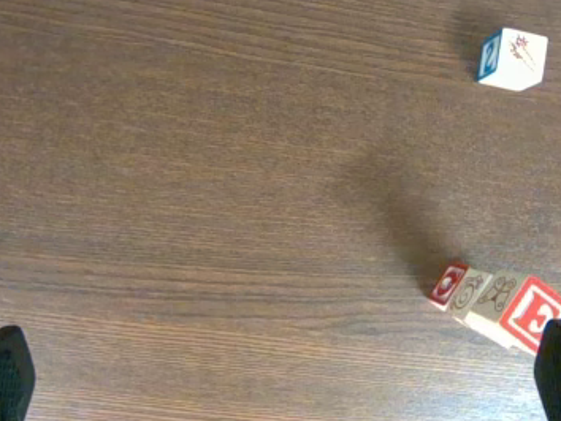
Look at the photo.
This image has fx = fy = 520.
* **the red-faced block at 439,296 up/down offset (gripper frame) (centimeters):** 13.9 down
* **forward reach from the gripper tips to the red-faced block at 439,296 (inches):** 7.2
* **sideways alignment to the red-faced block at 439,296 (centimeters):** 9.6 right
